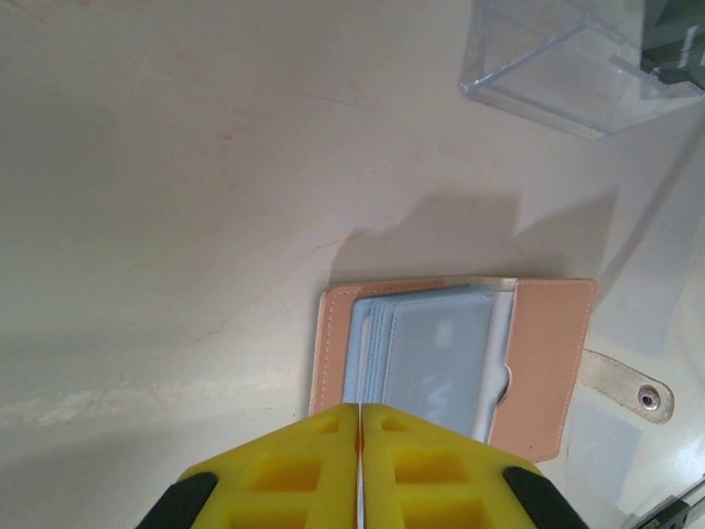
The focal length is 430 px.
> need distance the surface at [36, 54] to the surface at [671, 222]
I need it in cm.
Best guess: 35.6 cm.
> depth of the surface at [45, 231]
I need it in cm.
I'd say 10.3 cm.
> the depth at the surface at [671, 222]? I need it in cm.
That's 29.9 cm.
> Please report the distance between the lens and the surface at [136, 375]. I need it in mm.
122 mm, roughly.
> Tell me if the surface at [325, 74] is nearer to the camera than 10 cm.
no
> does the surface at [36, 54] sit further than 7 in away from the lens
no
